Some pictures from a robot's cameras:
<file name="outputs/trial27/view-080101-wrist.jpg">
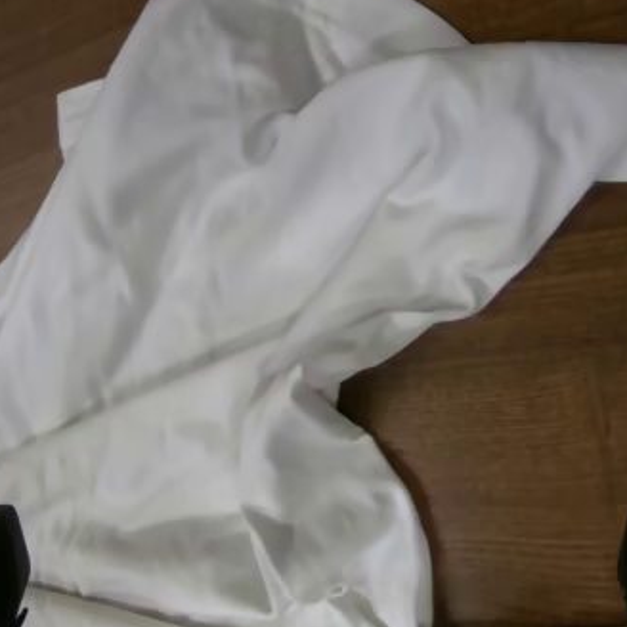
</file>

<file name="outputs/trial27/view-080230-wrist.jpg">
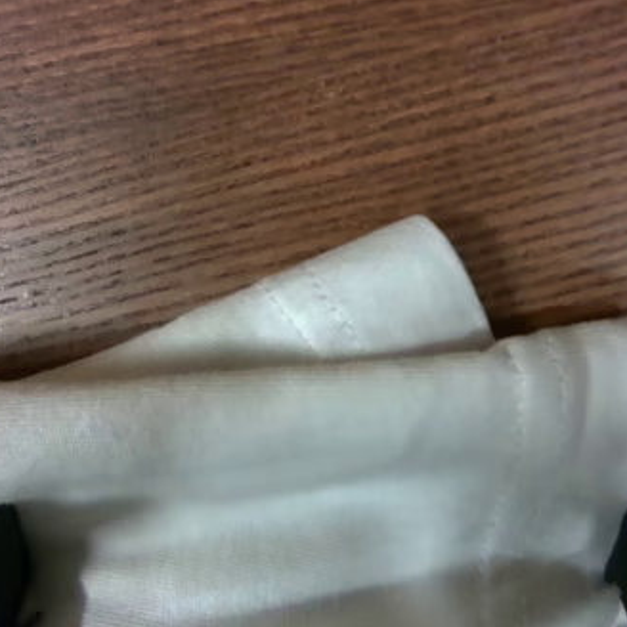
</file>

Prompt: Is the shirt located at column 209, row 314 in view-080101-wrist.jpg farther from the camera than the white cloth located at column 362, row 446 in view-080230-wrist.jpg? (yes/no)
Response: Yes

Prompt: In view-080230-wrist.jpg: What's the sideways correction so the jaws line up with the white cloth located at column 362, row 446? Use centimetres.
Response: 0.4 cm right

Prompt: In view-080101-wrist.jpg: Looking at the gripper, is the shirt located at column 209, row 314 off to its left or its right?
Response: Left

